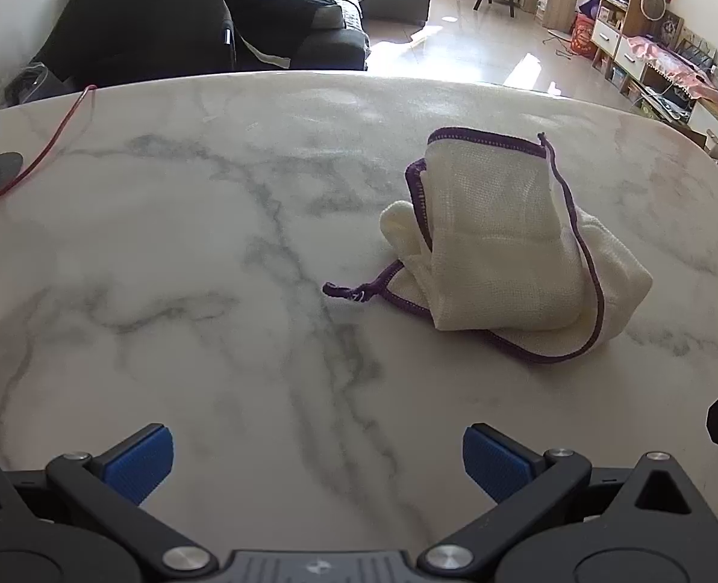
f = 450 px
(1) I'd like the distance from the camera to pixel (188, 313).
Solution: Somewhere near 20.4 centimetres.
(2) I'd like the distance from the camera to pixel (20, 136).
Solution: Somewhere near 32.6 centimetres.
(3) I'd like the distance from the camera to pixel (243, 297).
Solution: Somewhere near 21.2 centimetres.
(4) I'd like the distance from the camera to pixel (601, 202).
Solution: Somewhere near 29.5 centimetres.
